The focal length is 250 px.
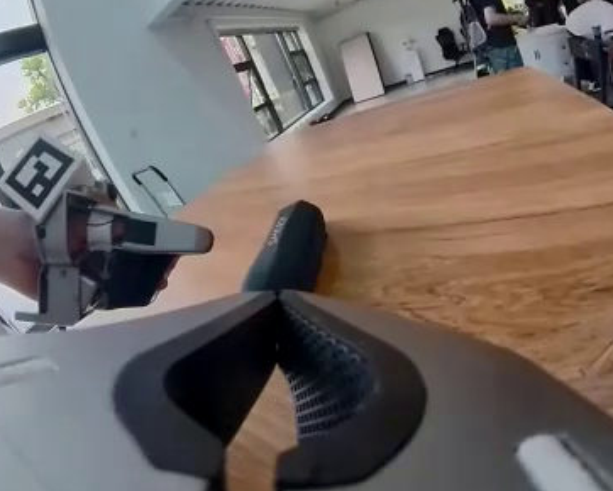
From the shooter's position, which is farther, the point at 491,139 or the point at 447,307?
the point at 491,139

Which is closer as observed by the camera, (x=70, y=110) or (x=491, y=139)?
(x=491, y=139)

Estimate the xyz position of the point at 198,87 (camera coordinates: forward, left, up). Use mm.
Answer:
(2529, 1305, 1862)

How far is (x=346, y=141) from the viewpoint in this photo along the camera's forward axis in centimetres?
59.8

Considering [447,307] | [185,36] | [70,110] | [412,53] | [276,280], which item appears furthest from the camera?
[412,53]

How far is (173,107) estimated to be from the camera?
232.7 centimetres

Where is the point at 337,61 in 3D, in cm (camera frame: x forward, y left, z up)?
(474.8, -80.4, 400.0)

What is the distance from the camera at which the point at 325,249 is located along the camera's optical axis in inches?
12.37

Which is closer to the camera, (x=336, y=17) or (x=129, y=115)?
(x=129, y=115)

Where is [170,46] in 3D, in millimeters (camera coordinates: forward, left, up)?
(2112, 1582, 2218)

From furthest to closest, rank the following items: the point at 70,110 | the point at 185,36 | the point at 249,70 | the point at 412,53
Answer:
the point at 412,53 → the point at 249,70 → the point at 185,36 → the point at 70,110

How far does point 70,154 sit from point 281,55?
5.25 meters

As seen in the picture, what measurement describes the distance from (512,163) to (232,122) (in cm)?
333.8

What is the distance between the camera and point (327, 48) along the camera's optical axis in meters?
4.58

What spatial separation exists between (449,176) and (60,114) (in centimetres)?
321.6

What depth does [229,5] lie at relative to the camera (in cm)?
258.2

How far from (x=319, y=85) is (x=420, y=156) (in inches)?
222.46

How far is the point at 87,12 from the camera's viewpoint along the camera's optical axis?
1.29m

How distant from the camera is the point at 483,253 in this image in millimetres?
215

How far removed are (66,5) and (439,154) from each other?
10.806ft

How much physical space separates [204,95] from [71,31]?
166.2 centimetres

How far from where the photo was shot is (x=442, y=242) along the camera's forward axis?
0.25 meters

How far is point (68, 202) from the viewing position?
0.497ft
